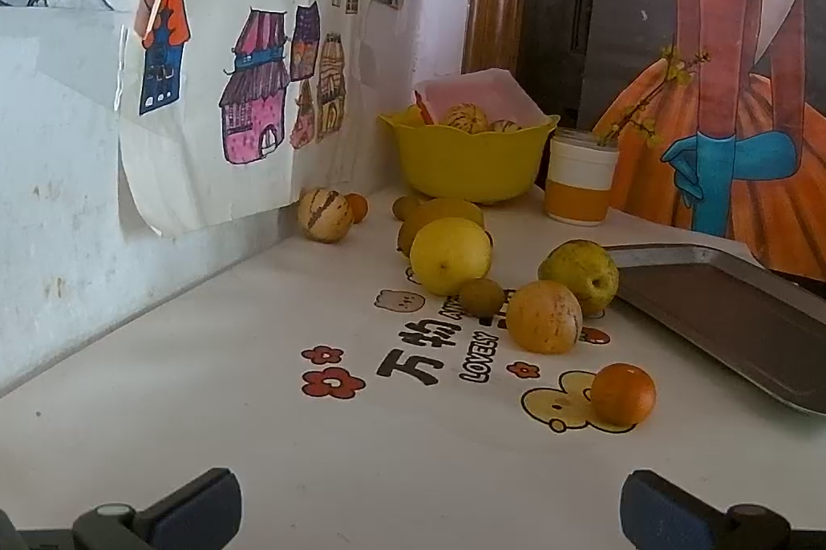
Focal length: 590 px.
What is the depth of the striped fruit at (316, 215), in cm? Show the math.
Real size ≈ 4.6 cm
Edge pixels: (297, 215), (352, 215)
Size in pixels = 352 - 297 = 55 px
Depth = focal length · real size / size in pixels = 590 · 4.6 / 55 = 49.3 cm
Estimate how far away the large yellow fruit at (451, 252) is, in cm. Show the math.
Real size ≈ 5.7 cm
Edge pixels: (414, 274), (485, 232)
Size in pixels = √((485 - 414)² + (274 - 232)²) = 82 px
Depth = focal length · real size / size in pixels = 590 · 5.7 / 82 = 41.0 cm
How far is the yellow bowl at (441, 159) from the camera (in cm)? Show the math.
Real size ≈ 16.8 cm
Edge pixels: (398, 151), (540, 161)
Size in pixels = √((540 - 398)² + (161 - 151)²) = 142 px
Depth = focal length · real size / size in pixels = 590 · 16.8 / 142 = 69.8 cm
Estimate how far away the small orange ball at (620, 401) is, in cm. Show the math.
Real size ≈ 3.0 cm
Edge pixels: (615, 425), (630, 365)
Size in pixels = √((630 - 615)² + (425 - 365)²) = 62 px
Depth = focal length · real size / size in pixels = 590 · 3.0 / 62 = 28.5 cm
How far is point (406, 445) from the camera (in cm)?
24.7
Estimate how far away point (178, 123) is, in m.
0.324
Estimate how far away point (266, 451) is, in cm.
22.9
